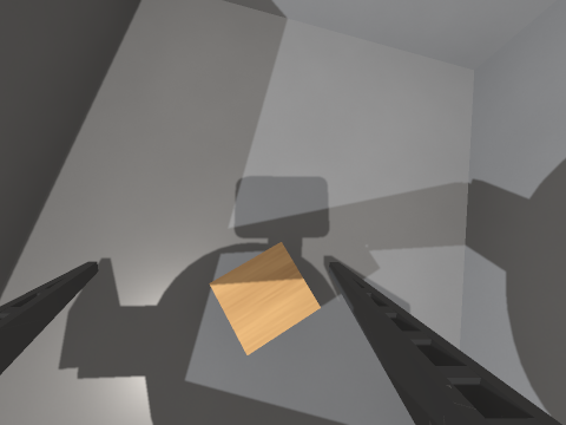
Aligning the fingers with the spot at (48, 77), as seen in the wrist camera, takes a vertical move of 7 cm up.
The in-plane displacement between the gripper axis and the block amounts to 2 cm to the right and 1 cm down.
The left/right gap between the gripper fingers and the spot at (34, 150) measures 7 cm to the left.
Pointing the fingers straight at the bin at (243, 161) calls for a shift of 1 cm to the right and 4 cm up.
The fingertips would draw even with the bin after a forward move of 4 cm.
